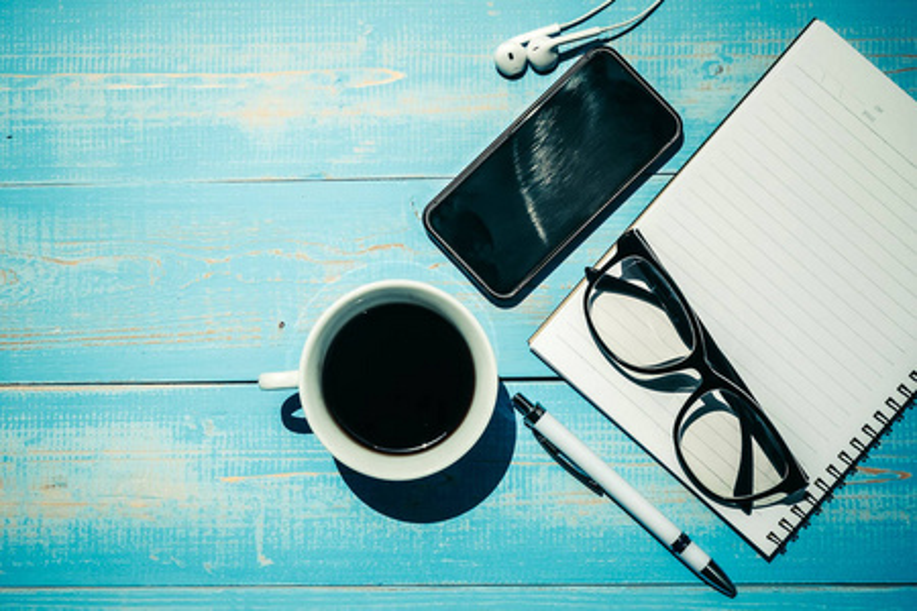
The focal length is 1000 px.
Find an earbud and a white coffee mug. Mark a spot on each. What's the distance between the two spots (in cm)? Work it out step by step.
Earbud: pixel (549, 49), depth ≈ 48.2 cm
White coffee mug: pixel (349, 442), depth ≈ 44.4 cm
Offset in the image plane ≈ 20.6 cm
Depth offset = 48.2 - 44.4 = 3.8 cm
Distance = √(offset in the image plane² + depth offset²) = √(20.6² + 3.8²) = 20.9 cm
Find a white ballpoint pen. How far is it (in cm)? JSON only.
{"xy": [620, 493], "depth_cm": 47.5}
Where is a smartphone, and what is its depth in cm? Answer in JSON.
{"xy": [553, 176], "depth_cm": 47.8}
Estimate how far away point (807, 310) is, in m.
0.478
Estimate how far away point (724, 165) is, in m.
0.479
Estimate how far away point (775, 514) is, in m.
0.473
